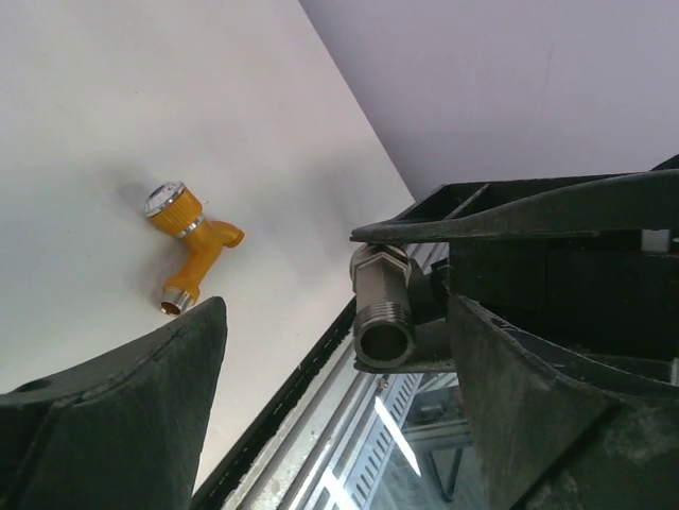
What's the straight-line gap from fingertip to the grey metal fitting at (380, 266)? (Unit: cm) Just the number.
2.2
